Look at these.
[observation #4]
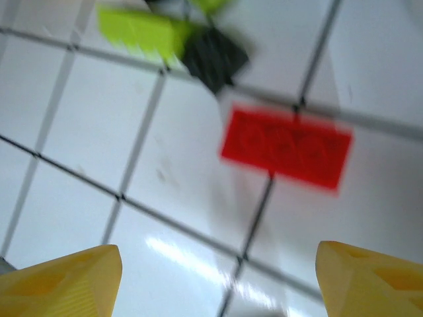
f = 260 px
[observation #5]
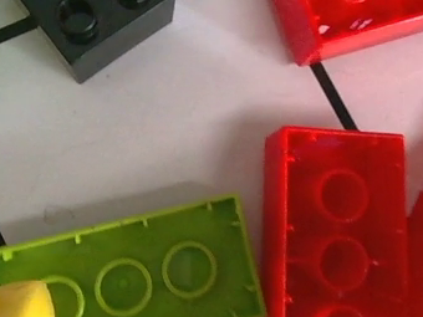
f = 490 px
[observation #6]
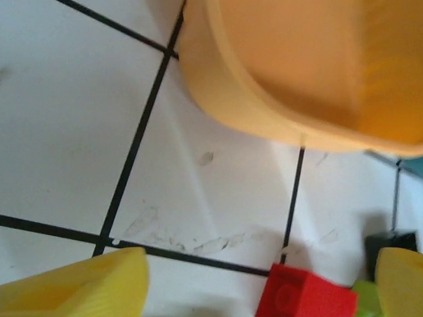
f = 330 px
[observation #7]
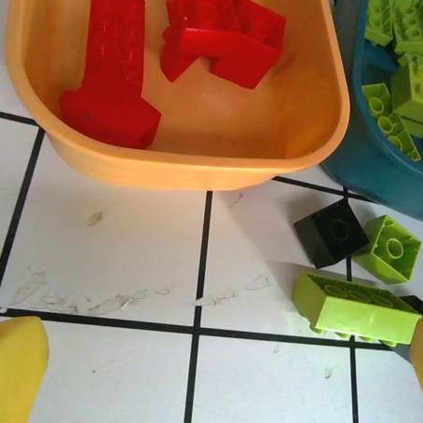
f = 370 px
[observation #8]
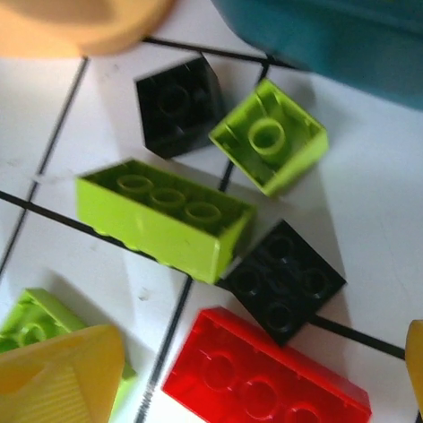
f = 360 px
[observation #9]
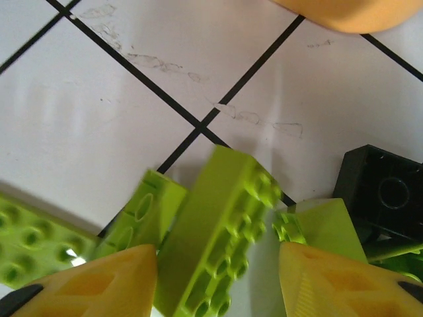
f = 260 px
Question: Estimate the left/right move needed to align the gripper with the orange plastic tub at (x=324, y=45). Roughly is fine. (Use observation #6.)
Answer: right: 5cm

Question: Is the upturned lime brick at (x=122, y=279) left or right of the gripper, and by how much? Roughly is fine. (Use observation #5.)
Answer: left: 3cm

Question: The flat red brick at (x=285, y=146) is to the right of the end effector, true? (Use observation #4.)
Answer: yes

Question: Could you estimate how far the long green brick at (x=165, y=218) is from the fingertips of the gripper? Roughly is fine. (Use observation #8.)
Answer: 5cm

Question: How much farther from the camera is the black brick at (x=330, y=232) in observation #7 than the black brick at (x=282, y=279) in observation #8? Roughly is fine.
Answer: 10cm

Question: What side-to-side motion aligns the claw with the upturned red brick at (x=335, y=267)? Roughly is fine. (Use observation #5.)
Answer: right: 2cm

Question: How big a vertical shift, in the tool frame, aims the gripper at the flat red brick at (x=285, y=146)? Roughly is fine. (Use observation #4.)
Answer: up: 2cm

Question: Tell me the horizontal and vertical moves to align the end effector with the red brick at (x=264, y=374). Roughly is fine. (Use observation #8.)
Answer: right: 0cm and down: 3cm

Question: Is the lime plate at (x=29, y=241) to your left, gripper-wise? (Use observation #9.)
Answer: yes

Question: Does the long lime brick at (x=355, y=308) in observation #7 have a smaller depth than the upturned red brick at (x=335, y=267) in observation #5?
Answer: no

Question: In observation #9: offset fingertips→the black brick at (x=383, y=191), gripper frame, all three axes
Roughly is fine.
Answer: right: 7cm, up: 1cm and forward: 2cm

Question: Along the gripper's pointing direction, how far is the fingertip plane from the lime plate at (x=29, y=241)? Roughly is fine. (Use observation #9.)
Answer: 2cm

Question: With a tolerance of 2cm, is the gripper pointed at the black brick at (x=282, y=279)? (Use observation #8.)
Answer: yes

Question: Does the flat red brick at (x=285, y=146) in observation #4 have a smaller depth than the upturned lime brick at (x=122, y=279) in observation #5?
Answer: no

